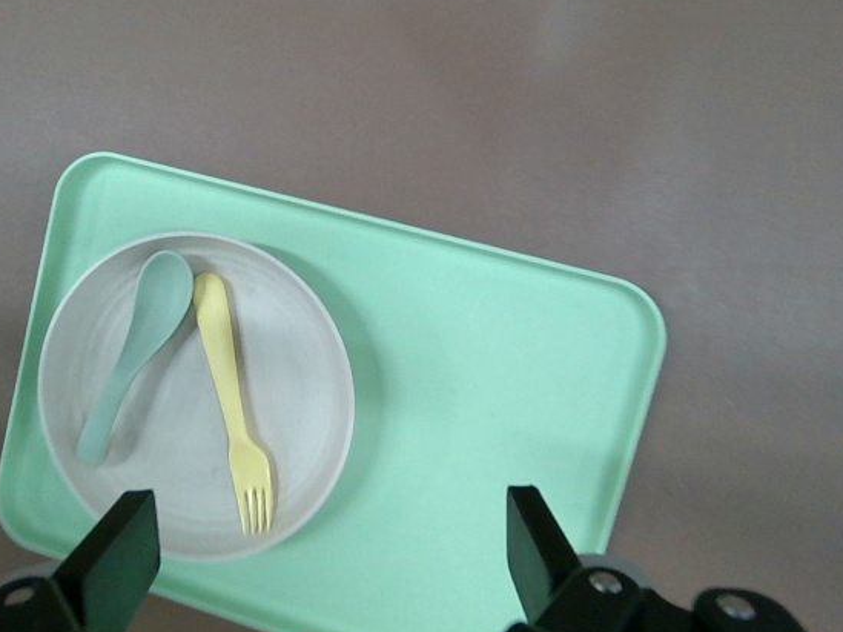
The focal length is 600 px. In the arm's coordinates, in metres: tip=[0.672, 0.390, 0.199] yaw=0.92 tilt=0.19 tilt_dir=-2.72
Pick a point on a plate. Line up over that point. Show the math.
Plate: pixel (169, 448)
Going straight down, the gripper lands at: (404, 372)
Offset right in the picture ≈ -0.152 m
Offset up in the picture ≈ -0.052 m
Picture right, in the arm's axes = (cos(yaw), sin(yaw)) = (cos(0.92), sin(0.92)) = (0.606, 0.796)
Picture up, in the arm's axes = (-sin(yaw), cos(yaw)) = (-0.796, 0.606)
Move = offset right × picture right + offset up × picture up = -0.152 × (0.606, 0.796) + (-0.052) × (-0.796, 0.606) = (-0.051, -0.153) m
Target = tip + move = (0.672, 0.390) + (-0.051, -0.153) = (0.621, 0.237) m
Distance to move = √((-0.051)² + (-0.153)²) = 0.161 m
Lined up to begin with (within 0.02 m)? 0.161 ≥ 0.02, so no
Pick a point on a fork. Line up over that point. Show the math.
Fork: pixel (247, 457)
Going straight down, the gripper lands at: (404, 372)
Offset right in the picture ≈ -0.097 m
Offset up in the picture ≈ -0.054 m
Picture right, in the arm's axes = (cos(yaw), sin(yaw)) = (cos(0.92), sin(0.92)) = (0.606, 0.796)
Picture up, in the arm's axes = (-sin(yaw), cos(yaw)) = (-0.796, 0.606)
Move = offset right × picture right + offset up × picture up = -0.097 × (0.606, 0.796) + (-0.054) × (-0.796, 0.606) = (-0.016, -0.110) m
Target = tip + move = (0.672, 0.390) + (-0.016, -0.110) = (0.656, 0.280) m
Distance to move = √((-0.016)² + (-0.110)²) = 0.111 m
Lined up to begin with (within 0.02 m)? 0.111 ≥ 0.02, so no
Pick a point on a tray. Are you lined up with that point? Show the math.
Tray: pixel (507, 365)
Going straight down, the gripper lands at: (404, 372)
Offset right in the picture ≈ 0.061 m
Offset up in the picture ≈ 0.005 m
Picture right, in the arm's axes = (cos(yaw), sin(yaw)) = (cos(0.92), sin(0.92)) = (0.606, 0.796)
Picture up, in the arm's axes = (-sin(yaw), cos(yaw)) = (-0.796, 0.606)
Move = offset right × picture right + offset up × picture up = 0.061 × (0.606, 0.796) + 0.005 × (-0.796, 0.606) = (0.033, 0.052) m
Target = tip + move = (0.672, 0.390) + (0.033, 0.052) = (0.705, 0.442) m
Distance to move = √(0.033² + 0.052²) = 0.062 m
Lined up (within 0.02 m)? 0.062 ≥ 0.02, so no
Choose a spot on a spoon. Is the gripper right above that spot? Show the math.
Spoon: pixel (161, 302)
Going straight down, the gripper lands at: (404, 372)
Offset right in the picture ≈ -0.148 m
Offset up in the picture ≈ 0.044 m
Picture right, in the arm's axes = (cos(yaw), sin(yaw)) = (cos(0.92), sin(0.92)) = (0.606, 0.796)
Picture up, in the arm's axes = (-sin(yaw), cos(yaw)) = (-0.796, 0.606)
Move = offset right × picture right + offset up × picture up = -0.148 × (0.606, 0.796) + 0.044 × (-0.796, 0.606) = (-0.125, -0.091) m
Target = tip + move = (0.672, 0.390) + (-0.125, -0.091) = (0.547, 0.299) m
Distance to move = √((-0.125)² + (-0.091)²) = 0.155 m
Lined up (within 0.02 m)? 0.155 ≥ 0.02, so no
